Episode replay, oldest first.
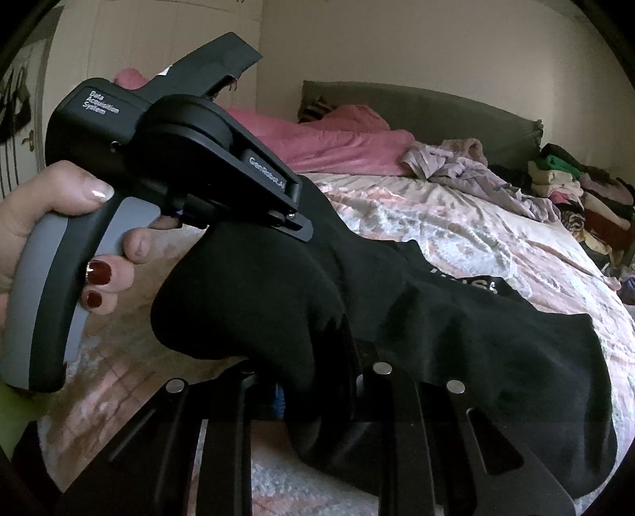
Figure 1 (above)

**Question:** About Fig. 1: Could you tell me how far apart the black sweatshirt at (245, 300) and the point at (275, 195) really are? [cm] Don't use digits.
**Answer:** five centimetres

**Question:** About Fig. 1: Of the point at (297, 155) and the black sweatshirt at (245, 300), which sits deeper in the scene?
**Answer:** the point at (297, 155)

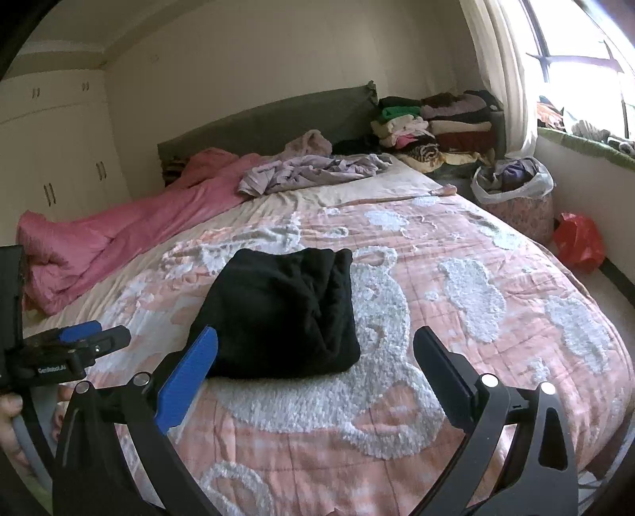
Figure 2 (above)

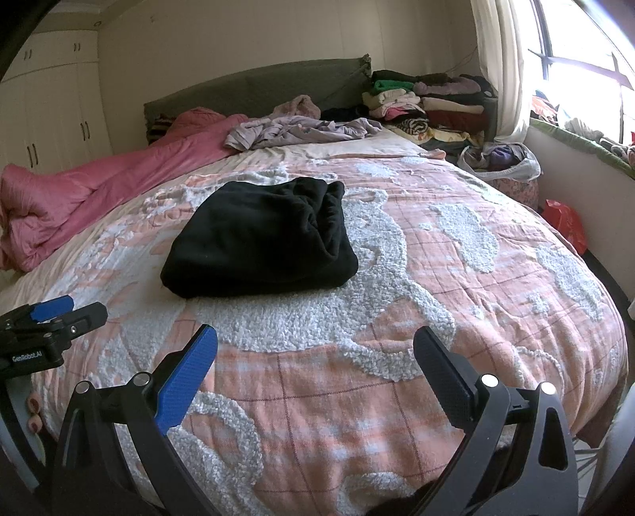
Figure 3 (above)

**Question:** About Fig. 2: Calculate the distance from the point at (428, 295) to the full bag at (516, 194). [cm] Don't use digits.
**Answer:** one hundred twenty-two centimetres

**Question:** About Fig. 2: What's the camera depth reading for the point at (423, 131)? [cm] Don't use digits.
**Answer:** one hundred thirty-seven centimetres

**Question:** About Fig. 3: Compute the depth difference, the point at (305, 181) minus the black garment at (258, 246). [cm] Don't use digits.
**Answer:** eleven centimetres

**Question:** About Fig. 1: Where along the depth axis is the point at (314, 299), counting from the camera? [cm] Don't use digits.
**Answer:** eleven centimetres

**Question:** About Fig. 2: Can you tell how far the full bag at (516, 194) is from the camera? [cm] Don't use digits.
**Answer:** ninety-five centimetres

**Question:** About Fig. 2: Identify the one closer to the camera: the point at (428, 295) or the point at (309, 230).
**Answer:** the point at (428, 295)

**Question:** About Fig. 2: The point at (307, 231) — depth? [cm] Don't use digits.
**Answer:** fifty-eight centimetres

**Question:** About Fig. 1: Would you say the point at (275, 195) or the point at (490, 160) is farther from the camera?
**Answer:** the point at (490, 160)

